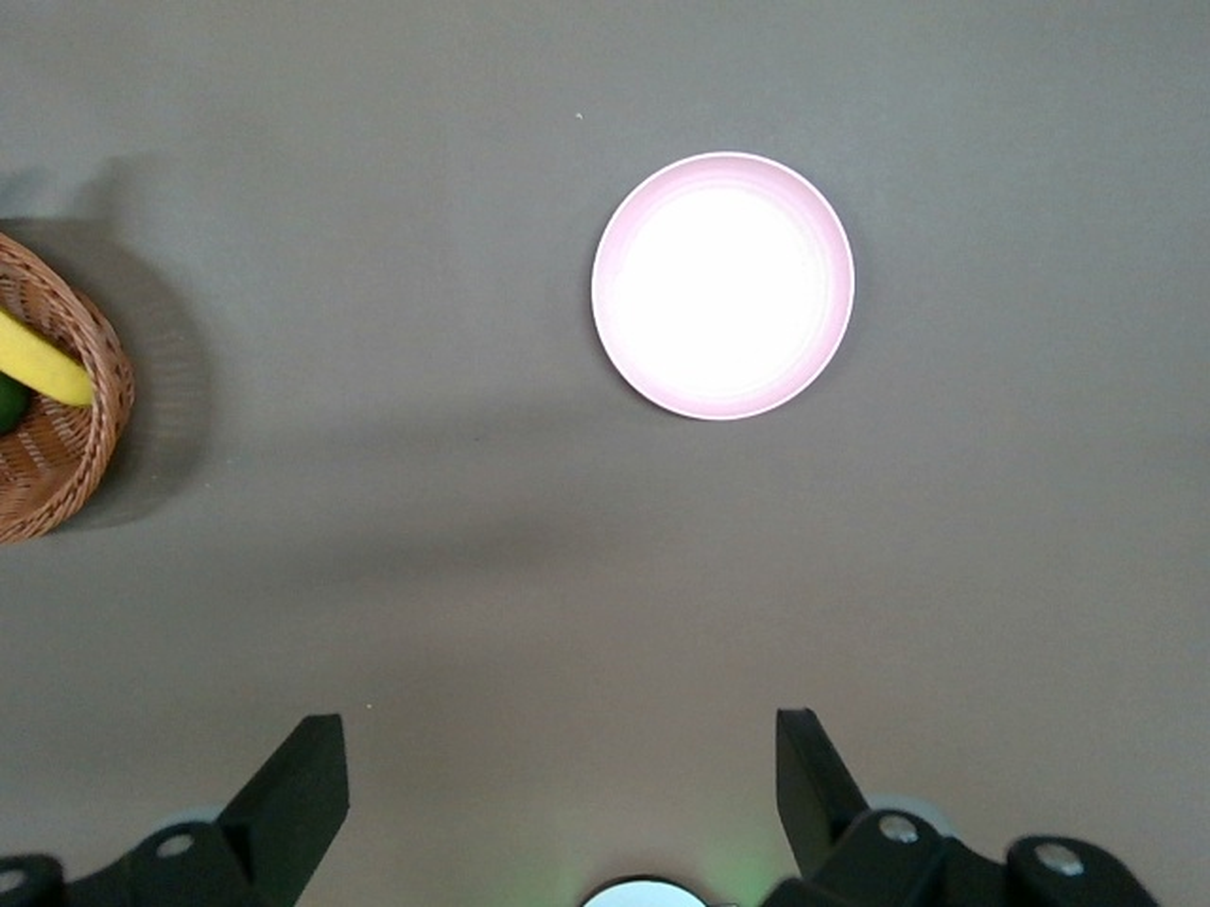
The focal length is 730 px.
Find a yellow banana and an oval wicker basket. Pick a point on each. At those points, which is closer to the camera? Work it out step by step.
Yellow banana: at (31, 359), depth ≈ 51.4 cm
Oval wicker basket: at (57, 454), depth ≈ 58.2 cm
Compare the depths: 51.4 < 58.2
Closer: yellow banana
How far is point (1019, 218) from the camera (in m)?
0.551
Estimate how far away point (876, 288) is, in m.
0.564
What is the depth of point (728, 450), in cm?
59.3
